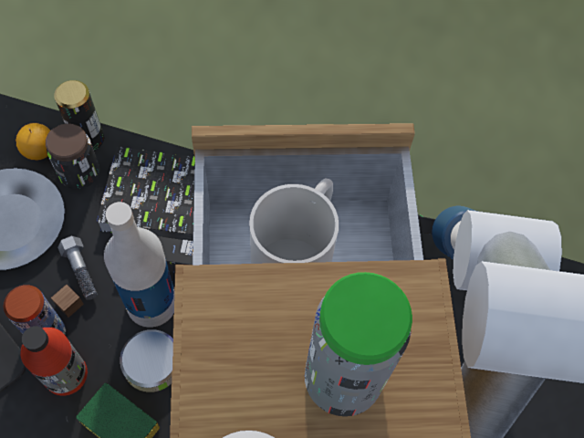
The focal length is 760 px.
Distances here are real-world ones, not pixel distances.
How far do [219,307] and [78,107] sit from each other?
655 mm

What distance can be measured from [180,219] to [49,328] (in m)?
0.276

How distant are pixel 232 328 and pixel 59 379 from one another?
20.00 inches

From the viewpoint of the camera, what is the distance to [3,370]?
1092 millimetres

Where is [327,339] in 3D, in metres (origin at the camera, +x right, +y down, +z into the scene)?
(0.021, 0.073, 0.455)

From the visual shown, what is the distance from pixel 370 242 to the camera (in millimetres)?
782

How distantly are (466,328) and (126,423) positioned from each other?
55.5 centimetres

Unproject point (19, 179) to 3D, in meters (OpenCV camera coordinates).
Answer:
(-0.442, -0.064, 1.229)

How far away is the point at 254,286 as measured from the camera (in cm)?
62.2

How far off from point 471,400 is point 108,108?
1354 mm

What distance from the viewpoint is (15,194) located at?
122.7cm

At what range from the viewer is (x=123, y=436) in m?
1.028

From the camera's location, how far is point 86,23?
1570 millimetres

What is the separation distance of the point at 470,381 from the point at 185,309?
0.949 ft

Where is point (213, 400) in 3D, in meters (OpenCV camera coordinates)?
(-0.060, 0.139, 0.579)

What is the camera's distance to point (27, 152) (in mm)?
1224

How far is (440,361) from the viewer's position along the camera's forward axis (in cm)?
59.9

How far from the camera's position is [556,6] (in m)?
1.158
